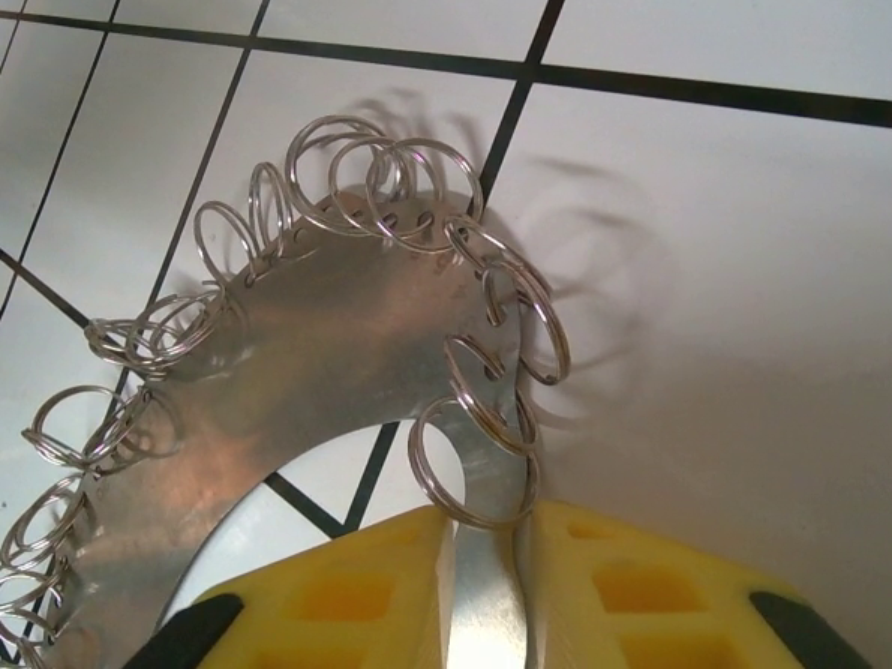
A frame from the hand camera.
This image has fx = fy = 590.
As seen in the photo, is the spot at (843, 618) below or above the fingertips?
Below.
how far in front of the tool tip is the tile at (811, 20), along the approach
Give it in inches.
1.3 in.
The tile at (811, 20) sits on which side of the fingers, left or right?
Right.
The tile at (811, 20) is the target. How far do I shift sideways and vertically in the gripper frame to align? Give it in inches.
Right: 1.9 in, up: 2.9 in.
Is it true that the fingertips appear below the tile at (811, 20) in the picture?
Yes.
